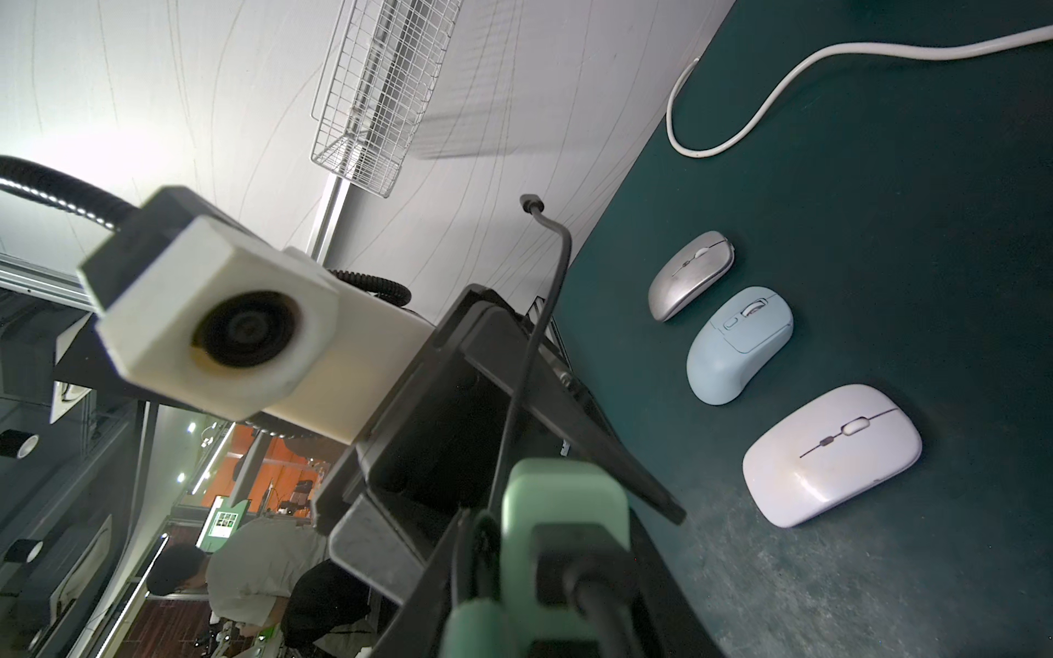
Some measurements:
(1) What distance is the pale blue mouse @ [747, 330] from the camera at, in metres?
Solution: about 0.313 metres
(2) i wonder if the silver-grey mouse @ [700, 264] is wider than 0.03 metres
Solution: yes
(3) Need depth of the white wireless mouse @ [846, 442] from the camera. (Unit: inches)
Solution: about 9.5 inches
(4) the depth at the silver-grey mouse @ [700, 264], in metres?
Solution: about 0.393 metres
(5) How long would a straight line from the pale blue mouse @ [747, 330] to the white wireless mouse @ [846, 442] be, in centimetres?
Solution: about 10.1 centimetres
